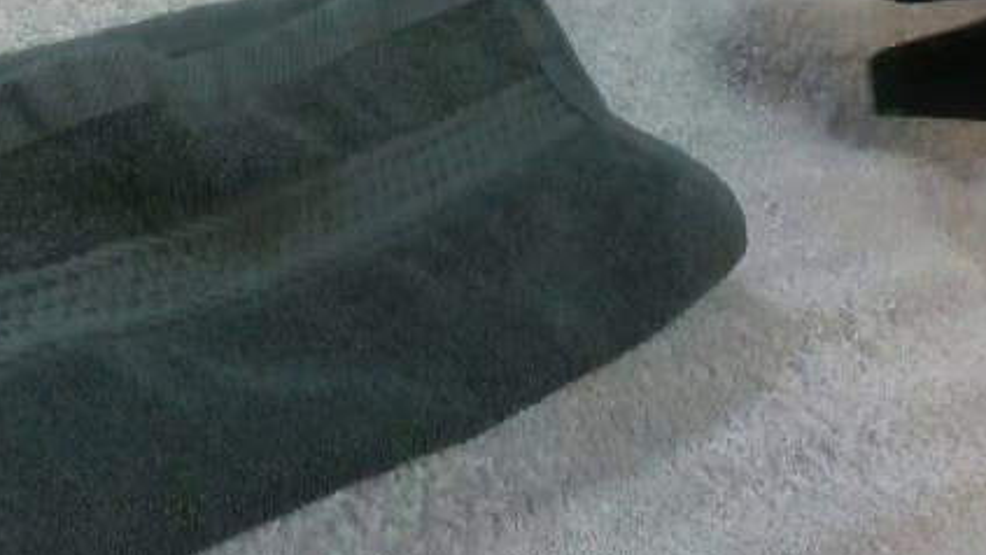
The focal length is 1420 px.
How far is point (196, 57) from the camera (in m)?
0.406
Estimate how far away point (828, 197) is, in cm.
49.5
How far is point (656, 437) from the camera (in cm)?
42.1
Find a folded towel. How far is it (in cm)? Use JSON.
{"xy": [178, 267], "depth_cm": 37.5}
